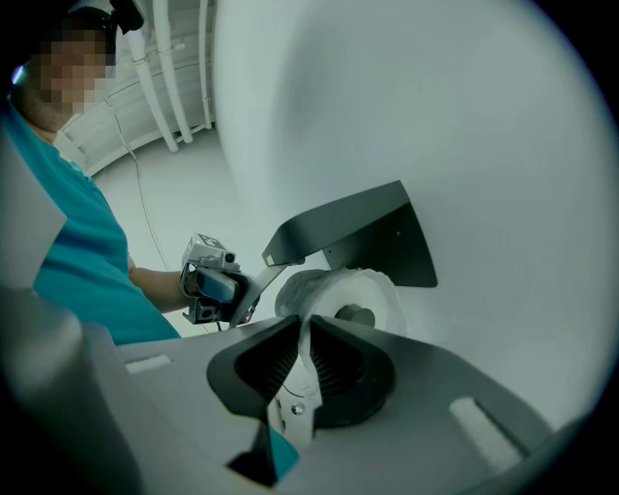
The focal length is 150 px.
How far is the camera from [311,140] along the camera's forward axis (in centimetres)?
17.5

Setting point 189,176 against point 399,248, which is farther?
point 189,176

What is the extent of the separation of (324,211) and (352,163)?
0.346 feet

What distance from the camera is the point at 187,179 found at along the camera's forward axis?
93.4 centimetres

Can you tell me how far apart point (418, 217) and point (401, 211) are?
0.016 metres

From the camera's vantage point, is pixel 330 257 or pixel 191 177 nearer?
pixel 330 257

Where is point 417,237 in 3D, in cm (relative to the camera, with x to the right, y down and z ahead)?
(9.8, -0.6, 11.5)

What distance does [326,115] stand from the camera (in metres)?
0.136

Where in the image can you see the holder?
[360,231]

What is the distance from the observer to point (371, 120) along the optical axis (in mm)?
101

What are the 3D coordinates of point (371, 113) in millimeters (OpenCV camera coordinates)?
(55, -116, 98)

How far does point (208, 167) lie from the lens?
1.008m

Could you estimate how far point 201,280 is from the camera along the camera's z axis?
0.170m

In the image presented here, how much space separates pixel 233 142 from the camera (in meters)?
0.585

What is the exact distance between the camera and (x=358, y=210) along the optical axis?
8.2cm

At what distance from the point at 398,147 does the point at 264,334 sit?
166mm

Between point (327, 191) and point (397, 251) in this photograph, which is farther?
point (327, 191)

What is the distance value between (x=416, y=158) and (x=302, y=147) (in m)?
0.164
